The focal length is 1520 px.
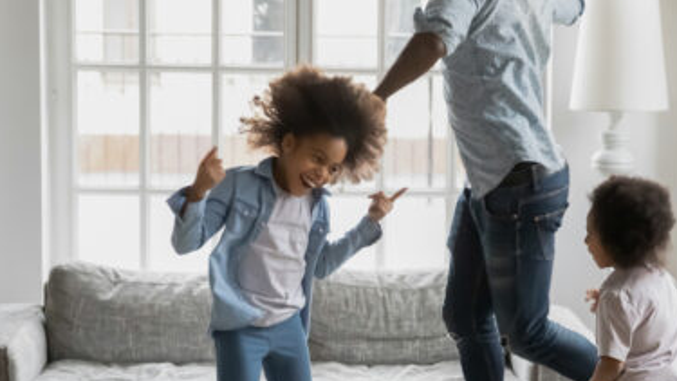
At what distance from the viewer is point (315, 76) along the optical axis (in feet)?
10.8

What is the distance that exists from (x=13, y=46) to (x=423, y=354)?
179 centimetres

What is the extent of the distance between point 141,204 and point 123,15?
0.69 m

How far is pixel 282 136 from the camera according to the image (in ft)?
10.8

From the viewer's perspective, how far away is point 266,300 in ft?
11.0

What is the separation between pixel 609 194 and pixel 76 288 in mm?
2336

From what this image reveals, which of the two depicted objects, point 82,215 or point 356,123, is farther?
point 82,215

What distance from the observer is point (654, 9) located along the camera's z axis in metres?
5.06

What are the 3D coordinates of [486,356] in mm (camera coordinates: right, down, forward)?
(345, 388, 3515)

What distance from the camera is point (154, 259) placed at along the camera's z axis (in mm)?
5606

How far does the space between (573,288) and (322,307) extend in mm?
990

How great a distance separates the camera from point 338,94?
327cm

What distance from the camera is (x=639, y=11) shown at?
5022 mm

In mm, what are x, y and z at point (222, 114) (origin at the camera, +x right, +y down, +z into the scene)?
(-419, -275, 5558)

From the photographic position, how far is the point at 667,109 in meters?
5.20

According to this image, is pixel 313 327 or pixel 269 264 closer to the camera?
pixel 269 264

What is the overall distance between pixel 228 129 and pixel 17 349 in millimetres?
1276

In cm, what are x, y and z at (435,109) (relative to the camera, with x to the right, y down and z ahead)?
(36, -30, 561)

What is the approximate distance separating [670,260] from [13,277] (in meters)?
2.39

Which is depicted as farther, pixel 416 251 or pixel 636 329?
pixel 416 251

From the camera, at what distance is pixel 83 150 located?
5.60m
